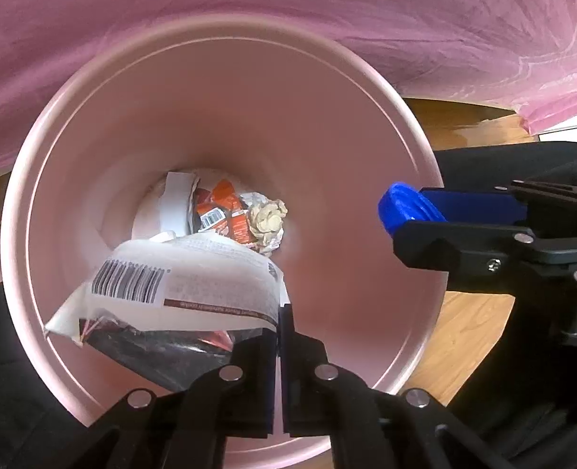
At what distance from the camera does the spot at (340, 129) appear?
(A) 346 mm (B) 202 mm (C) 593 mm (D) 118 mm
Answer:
(B) 202 mm
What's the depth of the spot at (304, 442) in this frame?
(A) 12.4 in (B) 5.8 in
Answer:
(B) 5.8 in
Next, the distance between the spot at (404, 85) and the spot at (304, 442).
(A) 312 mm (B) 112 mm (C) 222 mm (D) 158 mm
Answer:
(A) 312 mm
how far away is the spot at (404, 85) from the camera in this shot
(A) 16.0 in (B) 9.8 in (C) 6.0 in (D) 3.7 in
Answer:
(B) 9.8 in
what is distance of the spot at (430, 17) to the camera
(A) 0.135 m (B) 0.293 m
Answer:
(A) 0.135 m
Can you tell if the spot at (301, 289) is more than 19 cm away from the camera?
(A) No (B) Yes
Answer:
(B) Yes
